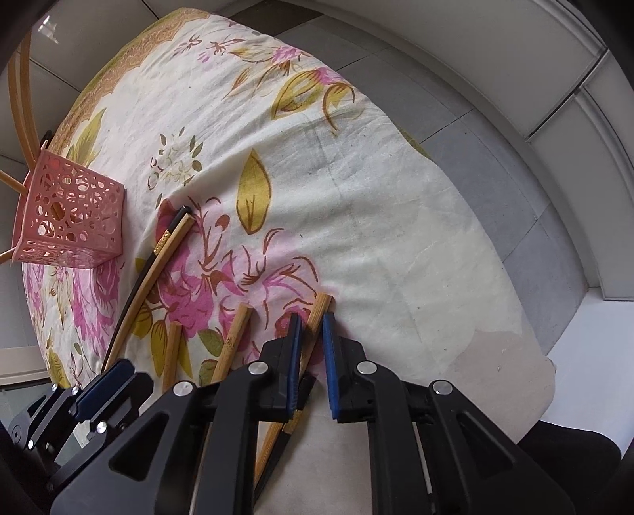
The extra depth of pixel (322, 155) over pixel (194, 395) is 7.0 centimeters.
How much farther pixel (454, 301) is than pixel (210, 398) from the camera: 4.3 centimeters.
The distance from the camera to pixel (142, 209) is 16.1 centimeters.
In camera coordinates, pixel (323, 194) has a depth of 13.1 centimeters.
